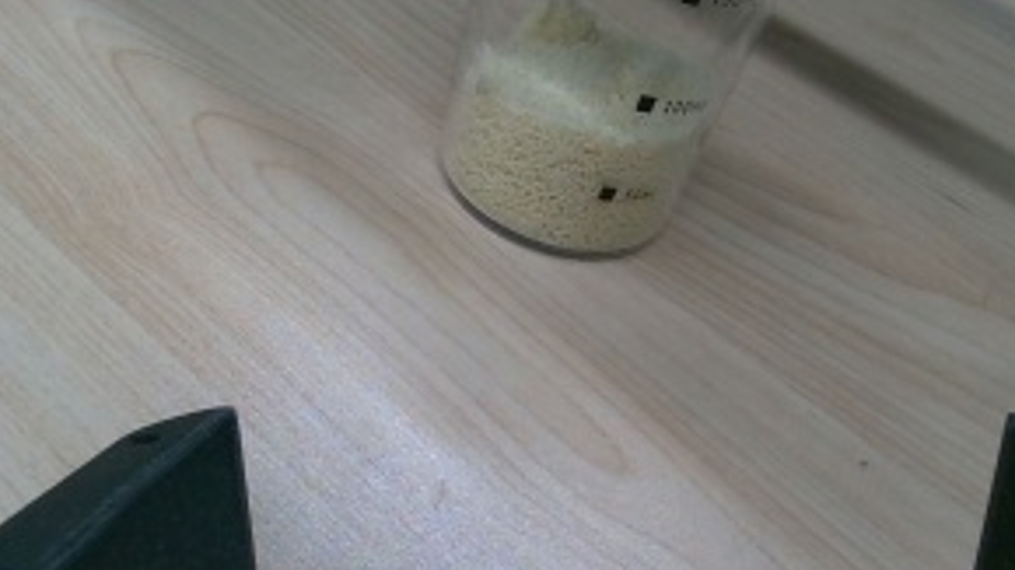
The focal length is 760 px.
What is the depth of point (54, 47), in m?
0.17
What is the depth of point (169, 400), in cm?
12.4
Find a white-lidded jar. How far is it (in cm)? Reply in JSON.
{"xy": [603, 47], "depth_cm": 13.9}
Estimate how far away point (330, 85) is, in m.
0.19
